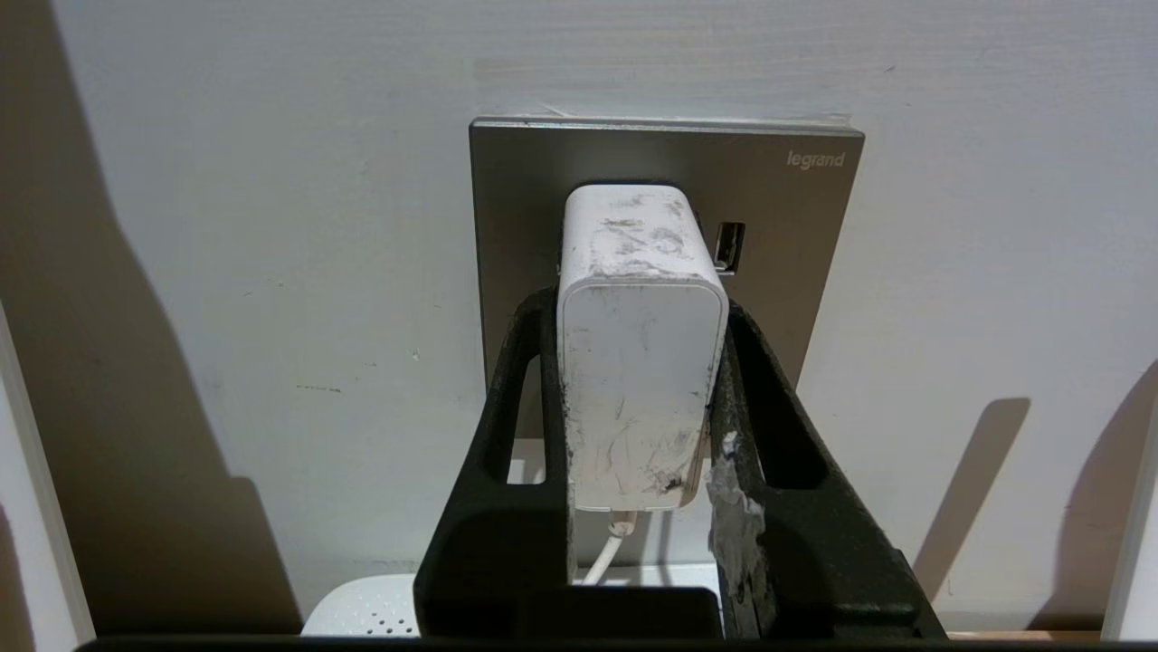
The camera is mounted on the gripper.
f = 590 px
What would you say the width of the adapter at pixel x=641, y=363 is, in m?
0.030 m.
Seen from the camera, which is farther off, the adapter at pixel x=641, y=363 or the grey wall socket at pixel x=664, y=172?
The grey wall socket.
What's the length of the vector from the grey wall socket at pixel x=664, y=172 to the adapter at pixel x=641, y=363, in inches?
2.0 in.
